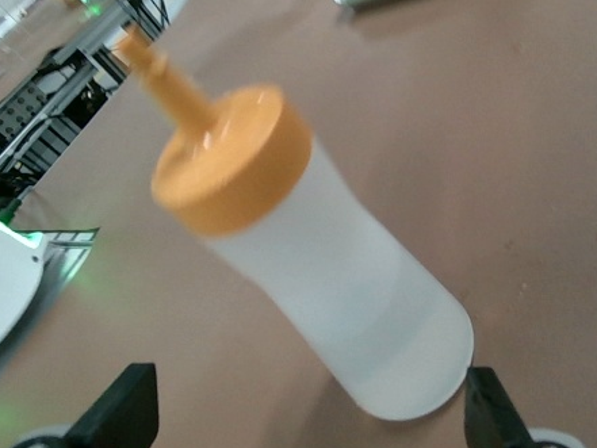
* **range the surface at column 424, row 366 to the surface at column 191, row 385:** 17.6 cm
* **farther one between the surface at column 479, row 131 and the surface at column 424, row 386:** the surface at column 479, row 131
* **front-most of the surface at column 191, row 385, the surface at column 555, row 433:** the surface at column 555, row 433
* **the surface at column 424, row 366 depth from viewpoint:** 22.8 cm
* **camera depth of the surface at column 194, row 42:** 80.3 cm
